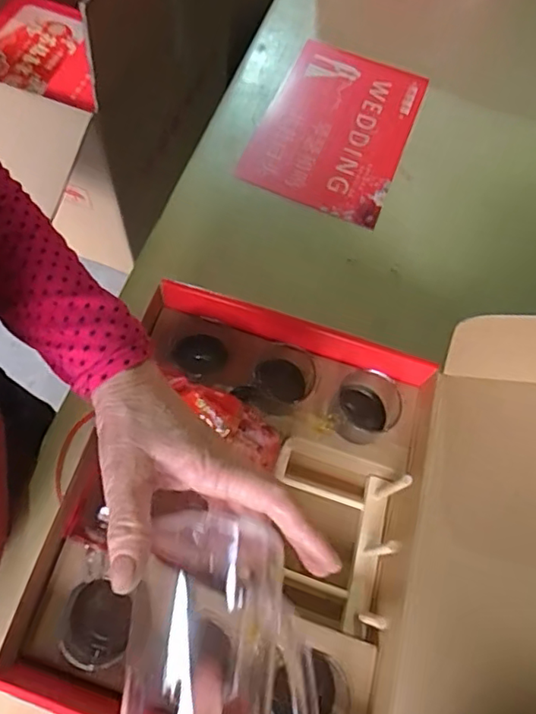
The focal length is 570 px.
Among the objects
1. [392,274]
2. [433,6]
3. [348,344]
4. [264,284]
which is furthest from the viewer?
[433,6]

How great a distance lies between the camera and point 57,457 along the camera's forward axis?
558 mm

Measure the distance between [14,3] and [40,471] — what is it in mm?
1010

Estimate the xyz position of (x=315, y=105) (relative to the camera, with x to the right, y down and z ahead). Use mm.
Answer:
(67, -363, 770)

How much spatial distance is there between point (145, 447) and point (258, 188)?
0.482m

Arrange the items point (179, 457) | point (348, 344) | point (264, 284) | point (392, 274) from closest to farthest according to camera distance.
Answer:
point (179, 457) < point (348, 344) < point (392, 274) < point (264, 284)

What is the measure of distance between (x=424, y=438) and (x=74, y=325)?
0.342 meters

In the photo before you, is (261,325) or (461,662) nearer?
(461,662)

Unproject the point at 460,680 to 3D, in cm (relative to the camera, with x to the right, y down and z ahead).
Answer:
(13.4, 22.1, 45.5)

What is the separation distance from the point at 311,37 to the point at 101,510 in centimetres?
75.2

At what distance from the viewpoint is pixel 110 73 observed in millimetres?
1284

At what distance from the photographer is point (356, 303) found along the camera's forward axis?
740mm

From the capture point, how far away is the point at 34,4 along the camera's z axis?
1.056 m

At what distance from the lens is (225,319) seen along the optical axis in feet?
1.867

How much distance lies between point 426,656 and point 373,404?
21.7 cm

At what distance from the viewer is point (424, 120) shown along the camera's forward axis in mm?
779

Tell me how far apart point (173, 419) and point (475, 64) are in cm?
93.8

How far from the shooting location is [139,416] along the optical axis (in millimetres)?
330

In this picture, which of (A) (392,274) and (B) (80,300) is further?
(A) (392,274)

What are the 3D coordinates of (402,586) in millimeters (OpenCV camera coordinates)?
(107, 178, 506)

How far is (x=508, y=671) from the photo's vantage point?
442mm

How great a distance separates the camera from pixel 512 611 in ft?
1.491

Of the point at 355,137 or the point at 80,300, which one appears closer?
the point at 80,300
